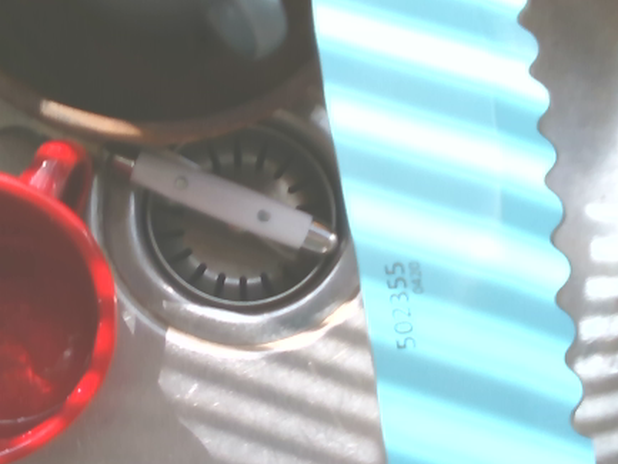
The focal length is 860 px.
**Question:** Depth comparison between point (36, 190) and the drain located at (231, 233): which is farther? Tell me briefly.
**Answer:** The drain located at (231, 233) is the more distant one.

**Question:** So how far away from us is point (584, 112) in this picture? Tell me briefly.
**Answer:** Depth: 35.5 centimetres.

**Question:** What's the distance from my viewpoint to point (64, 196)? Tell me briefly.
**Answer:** Point (64, 196) sits about 31.3 centimetres away.

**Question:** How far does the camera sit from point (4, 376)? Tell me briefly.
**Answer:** Looks like 31.8 centimetres.

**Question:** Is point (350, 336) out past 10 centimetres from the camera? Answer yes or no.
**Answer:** Yes

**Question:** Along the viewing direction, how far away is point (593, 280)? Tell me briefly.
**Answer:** Its depth is about 34.6 centimetres.

